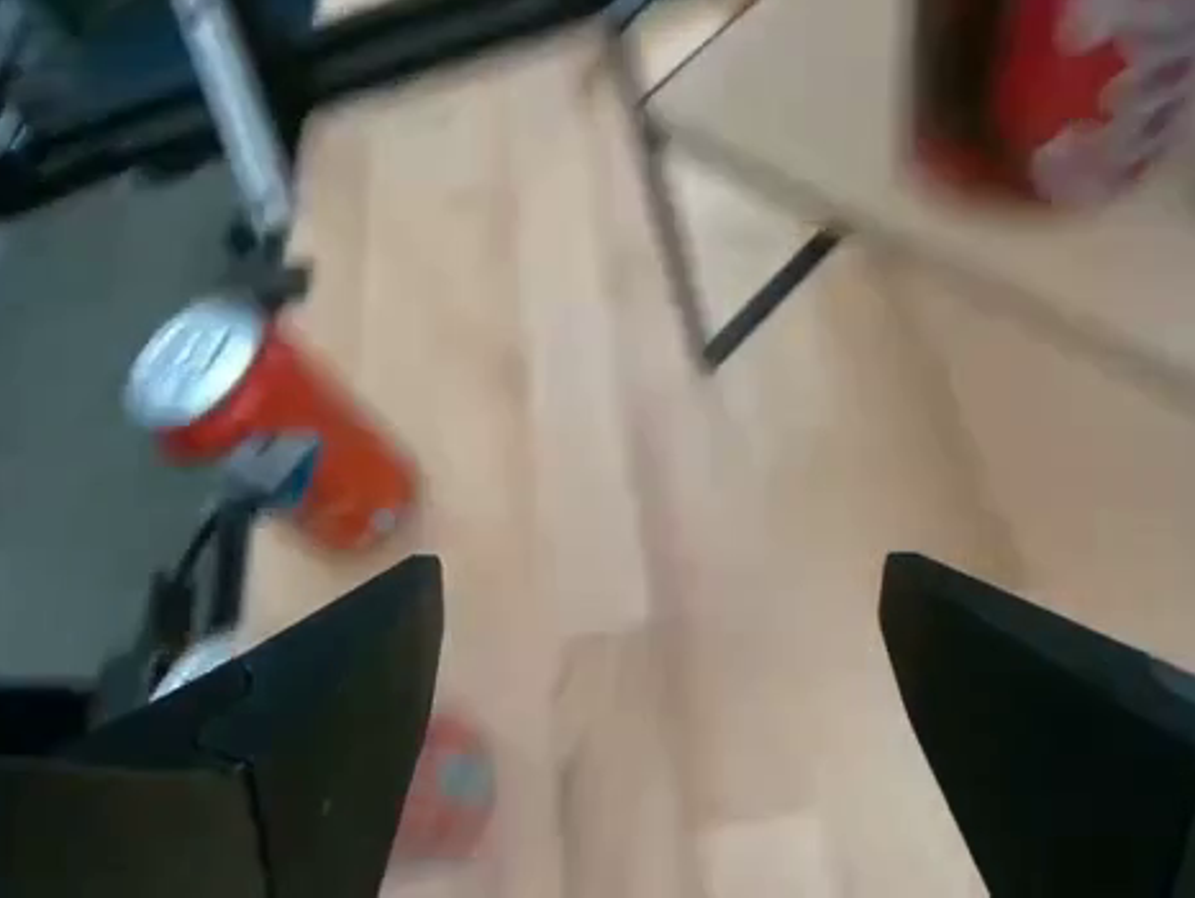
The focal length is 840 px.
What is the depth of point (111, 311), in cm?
191.7
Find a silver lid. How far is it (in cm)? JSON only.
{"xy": [198, 355], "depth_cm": 30.9}
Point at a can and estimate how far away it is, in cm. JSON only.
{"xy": [244, 409], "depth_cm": 30.1}
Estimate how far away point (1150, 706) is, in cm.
6.5
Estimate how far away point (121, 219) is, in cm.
209.6
